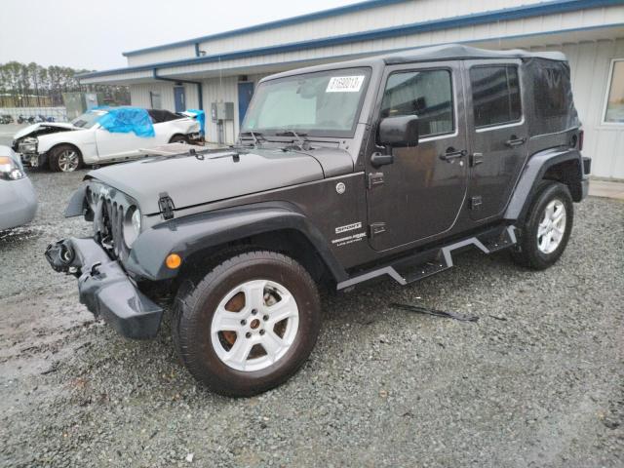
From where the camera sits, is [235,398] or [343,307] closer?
[235,398]

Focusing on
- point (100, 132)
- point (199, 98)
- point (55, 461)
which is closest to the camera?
point (55, 461)

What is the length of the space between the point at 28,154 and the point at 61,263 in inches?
371

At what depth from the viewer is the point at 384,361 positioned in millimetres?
2879

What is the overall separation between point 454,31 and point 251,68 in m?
7.05

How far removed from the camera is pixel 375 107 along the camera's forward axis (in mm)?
2883

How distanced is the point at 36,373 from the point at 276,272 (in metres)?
1.70

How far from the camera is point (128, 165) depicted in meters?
3.00

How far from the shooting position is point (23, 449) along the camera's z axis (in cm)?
215

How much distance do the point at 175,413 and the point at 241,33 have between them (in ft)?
58.4

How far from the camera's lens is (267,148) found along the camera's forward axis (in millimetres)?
3199

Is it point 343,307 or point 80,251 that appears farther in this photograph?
point 343,307

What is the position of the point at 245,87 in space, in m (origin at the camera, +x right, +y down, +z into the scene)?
(-2.33, -5.12, 15.51)

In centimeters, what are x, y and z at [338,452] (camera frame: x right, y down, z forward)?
(13, 104, 212)

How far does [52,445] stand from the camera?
2180mm

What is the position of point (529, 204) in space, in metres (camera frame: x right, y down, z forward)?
(1.94, -0.26, 3.96)

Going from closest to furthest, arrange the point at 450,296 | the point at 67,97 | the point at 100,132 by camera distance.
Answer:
the point at 450,296
the point at 100,132
the point at 67,97

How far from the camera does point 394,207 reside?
9.93ft

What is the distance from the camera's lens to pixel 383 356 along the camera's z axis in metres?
2.94

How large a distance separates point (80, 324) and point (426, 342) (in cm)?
261

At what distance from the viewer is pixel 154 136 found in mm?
12047

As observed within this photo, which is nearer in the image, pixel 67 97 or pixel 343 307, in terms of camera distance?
pixel 343 307

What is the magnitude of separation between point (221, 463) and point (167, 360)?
1032 millimetres
